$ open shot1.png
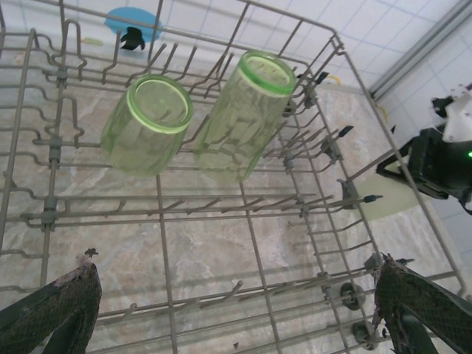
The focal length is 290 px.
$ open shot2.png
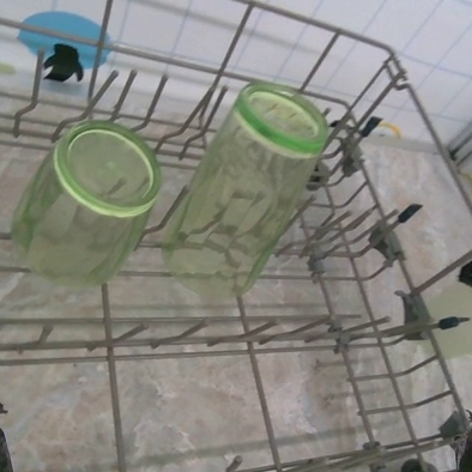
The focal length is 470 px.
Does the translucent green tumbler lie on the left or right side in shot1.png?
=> left
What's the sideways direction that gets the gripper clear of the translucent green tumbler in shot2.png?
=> right
